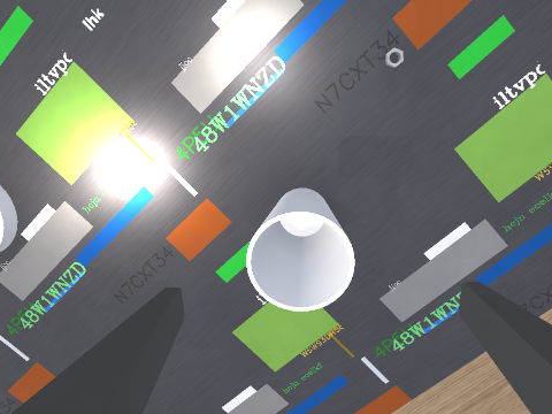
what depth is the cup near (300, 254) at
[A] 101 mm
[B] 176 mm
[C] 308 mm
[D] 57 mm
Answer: C
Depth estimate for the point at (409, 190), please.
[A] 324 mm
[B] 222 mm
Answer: A
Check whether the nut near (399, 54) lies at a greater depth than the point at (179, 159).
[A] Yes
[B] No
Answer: B
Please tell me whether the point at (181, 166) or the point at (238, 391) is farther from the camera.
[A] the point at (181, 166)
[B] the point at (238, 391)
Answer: B
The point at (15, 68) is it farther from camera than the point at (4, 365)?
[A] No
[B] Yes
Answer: A
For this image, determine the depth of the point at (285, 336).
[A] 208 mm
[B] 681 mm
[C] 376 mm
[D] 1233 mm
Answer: C
